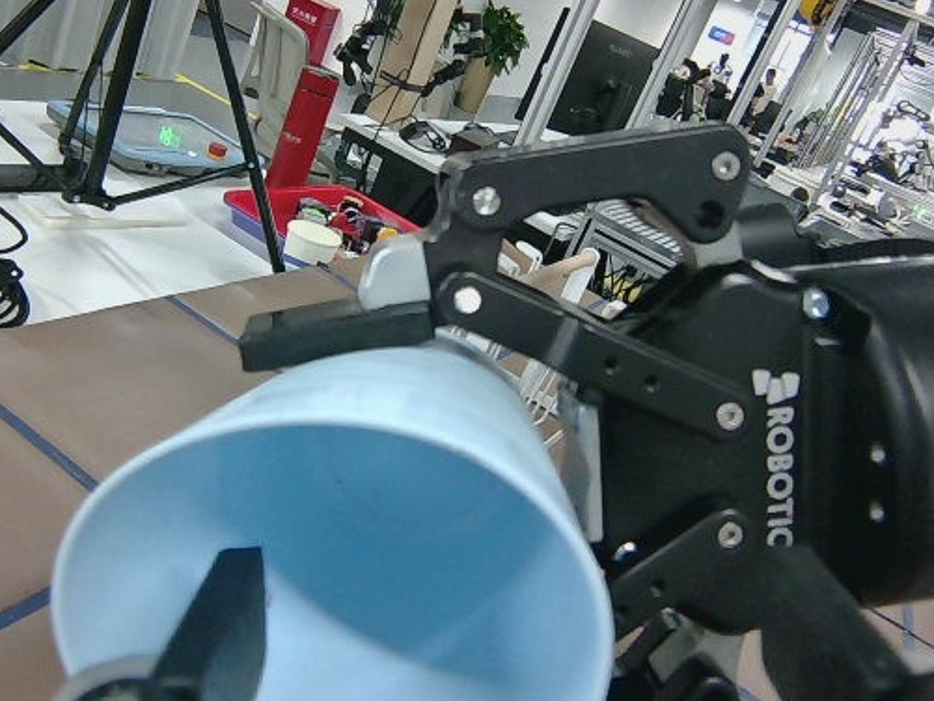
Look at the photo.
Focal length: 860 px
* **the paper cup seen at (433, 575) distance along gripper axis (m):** 0.018
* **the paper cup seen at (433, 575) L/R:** left
